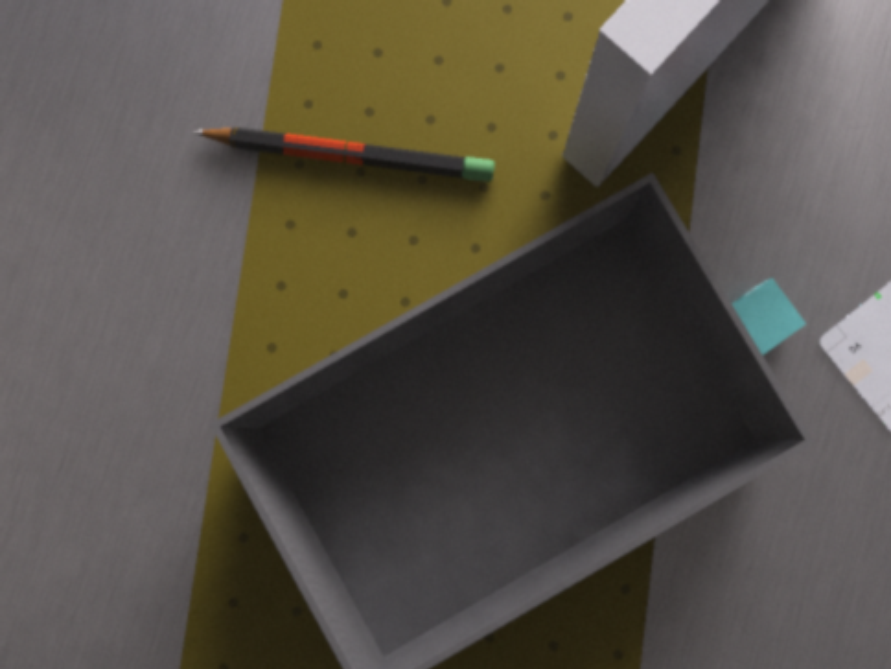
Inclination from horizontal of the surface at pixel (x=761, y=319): 0 degrees
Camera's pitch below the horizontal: 83 degrees
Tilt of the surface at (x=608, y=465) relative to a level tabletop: 0 degrees
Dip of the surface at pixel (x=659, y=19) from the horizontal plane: 0 degrees
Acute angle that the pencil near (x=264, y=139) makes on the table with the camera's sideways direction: 8 degrees
